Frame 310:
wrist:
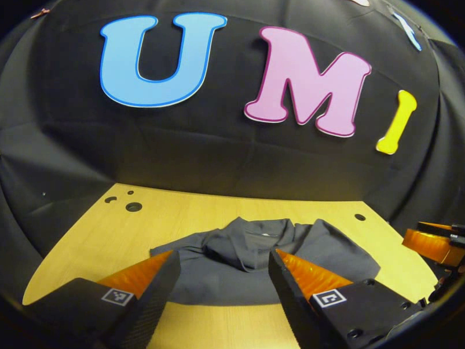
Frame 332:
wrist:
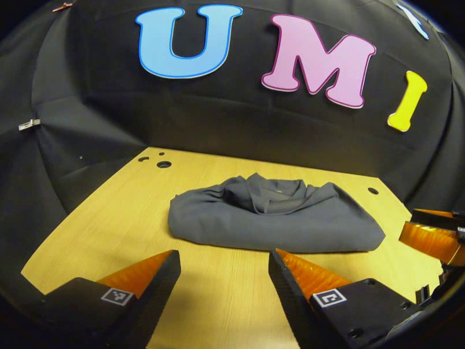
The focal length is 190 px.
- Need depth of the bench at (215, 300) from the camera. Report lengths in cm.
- About 23.0cm.
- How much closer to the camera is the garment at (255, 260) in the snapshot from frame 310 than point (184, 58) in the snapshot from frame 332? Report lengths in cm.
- 6.8cm.
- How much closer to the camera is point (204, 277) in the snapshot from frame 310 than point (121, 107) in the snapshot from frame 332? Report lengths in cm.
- 23.3cm.
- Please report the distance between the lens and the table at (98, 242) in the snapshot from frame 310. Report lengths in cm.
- About 33.3cm.
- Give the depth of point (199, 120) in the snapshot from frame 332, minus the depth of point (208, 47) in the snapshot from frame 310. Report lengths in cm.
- 25.4cm.
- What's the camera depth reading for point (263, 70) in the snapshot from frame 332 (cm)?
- About 46.9cm.
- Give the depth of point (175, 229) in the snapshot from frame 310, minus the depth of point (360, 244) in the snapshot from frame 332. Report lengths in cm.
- 14.0cm.
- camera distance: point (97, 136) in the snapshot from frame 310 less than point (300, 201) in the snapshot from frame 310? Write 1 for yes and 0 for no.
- 1
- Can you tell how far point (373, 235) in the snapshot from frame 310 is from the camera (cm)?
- About 49.5cm.
